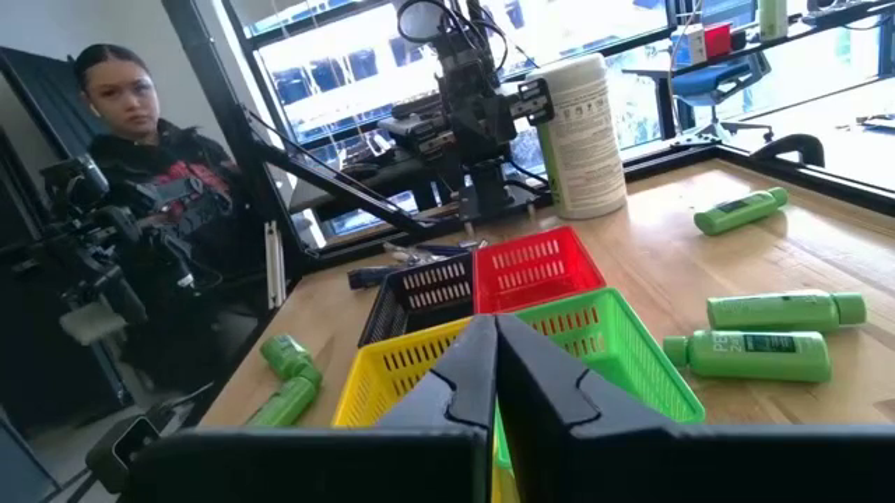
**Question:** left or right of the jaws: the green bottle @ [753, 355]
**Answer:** Right.

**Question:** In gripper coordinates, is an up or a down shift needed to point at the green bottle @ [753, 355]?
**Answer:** Down.

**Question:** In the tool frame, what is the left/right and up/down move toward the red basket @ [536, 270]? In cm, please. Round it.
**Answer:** Right 8 centimetres, then down 15 centimetres.

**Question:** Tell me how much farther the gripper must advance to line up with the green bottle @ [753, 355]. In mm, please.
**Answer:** 163 millimetres.

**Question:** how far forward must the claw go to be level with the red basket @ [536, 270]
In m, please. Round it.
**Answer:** 0.38 metres.

